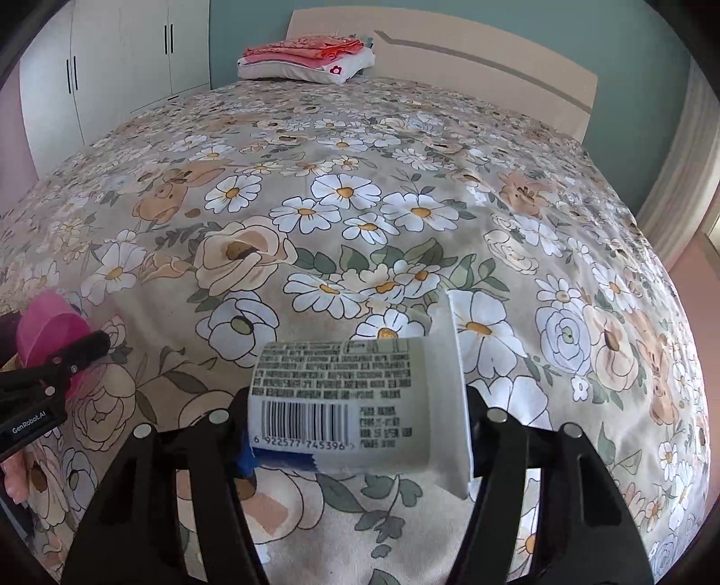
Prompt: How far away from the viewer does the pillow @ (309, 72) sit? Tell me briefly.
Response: 91.7 centimeters or so.

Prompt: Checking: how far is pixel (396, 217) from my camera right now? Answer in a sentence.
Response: That's 25.8 centimeters.

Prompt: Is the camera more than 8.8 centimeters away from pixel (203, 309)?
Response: Yep.

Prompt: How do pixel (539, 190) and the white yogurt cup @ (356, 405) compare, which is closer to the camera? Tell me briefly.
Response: Looks like the white yogurt cup @ (356, 405).

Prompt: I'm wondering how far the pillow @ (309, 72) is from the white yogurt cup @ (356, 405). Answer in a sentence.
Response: The distance is about 133.7 centimeters.

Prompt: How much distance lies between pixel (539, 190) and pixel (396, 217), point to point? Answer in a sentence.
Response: My estimate is 31.8 centimeters.

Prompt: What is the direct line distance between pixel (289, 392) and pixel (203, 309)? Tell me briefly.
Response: About 11.6 centimeters, straight-line.

